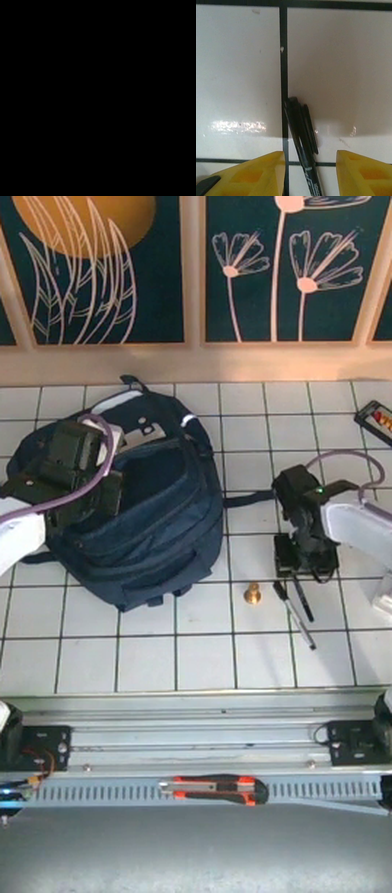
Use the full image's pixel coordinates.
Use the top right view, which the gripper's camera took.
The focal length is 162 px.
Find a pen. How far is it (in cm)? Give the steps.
Pixel: (300, 123)
Edges: (296, 148), (316, 143)
Size in pixels = sqrt((316 - 296)**2 + (148 - 143)**2) = 21 px
True size ~ 1.4 cm
Distance from the camera = focal length * true size / size in pixels = 162 * 1.4 / 21 = 10.8 cm
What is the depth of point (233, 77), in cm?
9.3
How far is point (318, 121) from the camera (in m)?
0.103
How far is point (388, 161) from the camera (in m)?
0.114
